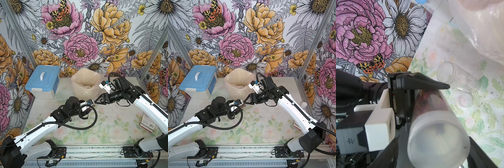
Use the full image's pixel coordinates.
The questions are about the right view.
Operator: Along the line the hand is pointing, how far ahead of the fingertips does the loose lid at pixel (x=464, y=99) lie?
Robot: 9.7 inches
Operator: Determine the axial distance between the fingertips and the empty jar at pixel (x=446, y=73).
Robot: 6.1 inches
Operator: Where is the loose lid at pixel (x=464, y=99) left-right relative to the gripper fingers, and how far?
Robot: right 5.0 inches
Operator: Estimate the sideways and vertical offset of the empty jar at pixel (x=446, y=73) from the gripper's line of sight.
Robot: right 1.4 inches and up 0.6 inches
